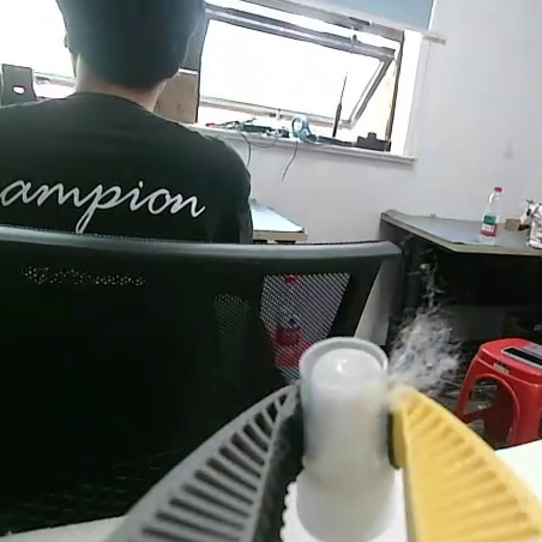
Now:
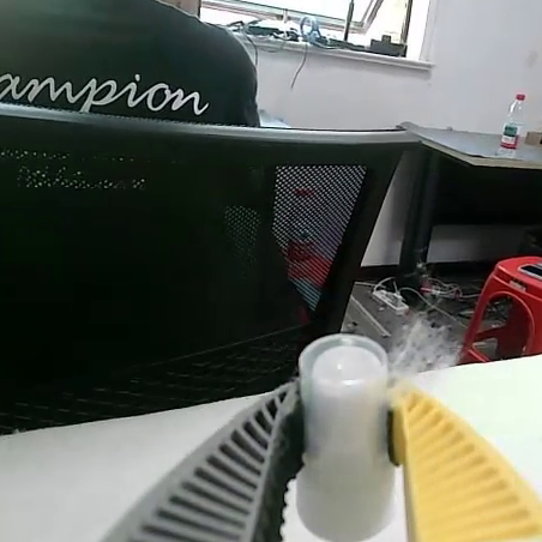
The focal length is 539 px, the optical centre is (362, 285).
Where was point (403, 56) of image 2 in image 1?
[388, 151]
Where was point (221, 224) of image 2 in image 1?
[214, 324]
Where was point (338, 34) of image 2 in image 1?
[327, 130]
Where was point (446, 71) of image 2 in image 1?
[428, 164]
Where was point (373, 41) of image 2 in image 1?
[359, 138]
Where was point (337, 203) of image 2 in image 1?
[323, 302]
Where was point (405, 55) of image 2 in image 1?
[390, 150]
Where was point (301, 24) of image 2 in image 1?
[292, 123]
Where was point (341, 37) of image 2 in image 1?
[329, 134]
